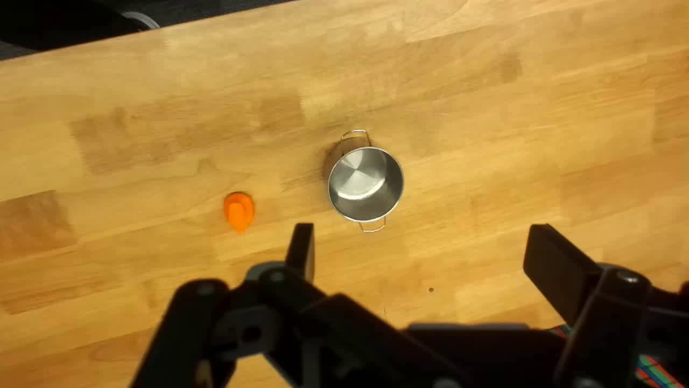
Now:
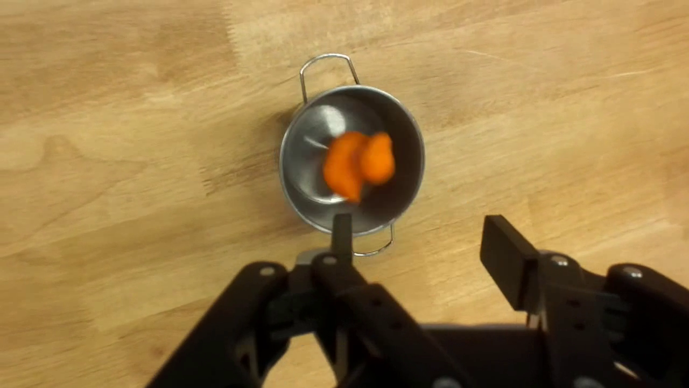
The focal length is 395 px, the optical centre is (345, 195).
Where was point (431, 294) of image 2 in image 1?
[406, 251]
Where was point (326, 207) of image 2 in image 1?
[349, 201]
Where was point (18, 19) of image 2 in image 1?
[188, 97]
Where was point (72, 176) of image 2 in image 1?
[212, 180]
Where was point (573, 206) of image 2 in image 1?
[499, 204]
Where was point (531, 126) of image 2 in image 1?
[476, 157]
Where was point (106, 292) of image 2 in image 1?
[226, 241]
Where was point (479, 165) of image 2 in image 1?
[442, 179]
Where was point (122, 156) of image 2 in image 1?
[238, 170]
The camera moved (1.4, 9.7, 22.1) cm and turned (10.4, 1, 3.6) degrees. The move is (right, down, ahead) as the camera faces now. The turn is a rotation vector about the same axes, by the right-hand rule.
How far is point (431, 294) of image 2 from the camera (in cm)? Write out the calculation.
In image 1: (406, 251)
Lens distortion: small
Corrected for the turn = (406, 251) rotated by (-10.4, -1, -3.6) degrees = (407, 323)
Parallax in y = 323 − 294 = 29 px
Pixels from centre = 323 − 195 = 128 px
Depth = (focal length × move down − pixels from centre × move ahead) / parallax = (395 × 9.7 − 128 × 22.1) / 29 = (3831.5 − 2828.8) / 29 = 1002.7 / 29 = 34.6 cm
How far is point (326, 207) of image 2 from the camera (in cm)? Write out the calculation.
In image 1: (349, 201)
Lens distortion: small
Corrected for the turn = (349, 201) rotated by (-10.4, -1, -3.6) degrees = (345, 274)
Parallax in y = 274 − 207 = 67 px
Pixels from centre = 274 − 195 = 79 px
Depth = (focal length × move down − pixels from centre × move ahead) / parallax = (395 × 9.7 − 79 × 22.1) / 67 = (3831.5 − 1745.9) / 67 = 2085.6 / 67 = 31.1 cm
